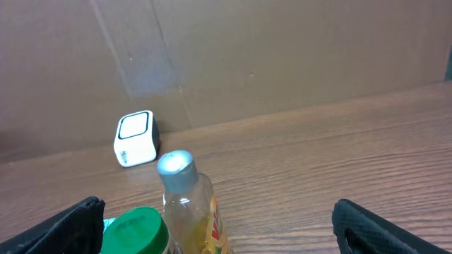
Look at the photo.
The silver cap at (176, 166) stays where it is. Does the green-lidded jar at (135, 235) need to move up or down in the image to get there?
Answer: Up.
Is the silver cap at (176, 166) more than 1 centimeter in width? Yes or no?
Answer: Yes.
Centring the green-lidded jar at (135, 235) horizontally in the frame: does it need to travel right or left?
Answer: Right.
